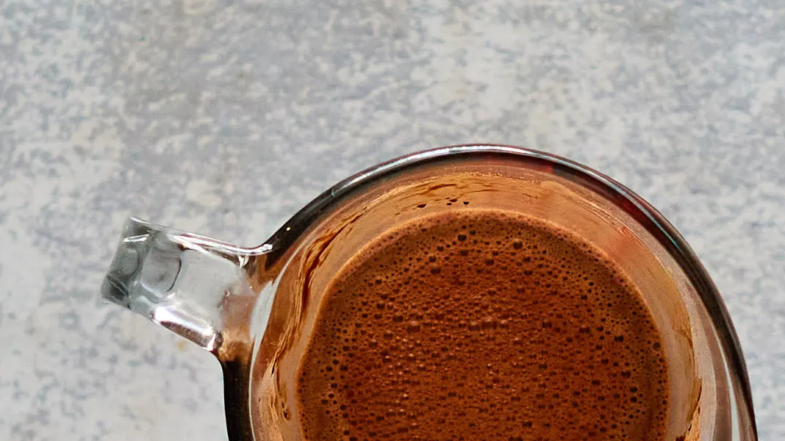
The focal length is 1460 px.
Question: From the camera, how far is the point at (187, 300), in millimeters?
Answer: It's about 317 mm away.

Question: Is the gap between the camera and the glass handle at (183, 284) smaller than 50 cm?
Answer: Yes

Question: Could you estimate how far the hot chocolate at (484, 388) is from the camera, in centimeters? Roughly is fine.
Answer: Close to 35 cm.

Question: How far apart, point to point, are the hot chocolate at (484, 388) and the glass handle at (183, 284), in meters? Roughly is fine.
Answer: approx 0.08 m

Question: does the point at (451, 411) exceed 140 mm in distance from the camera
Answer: Yes

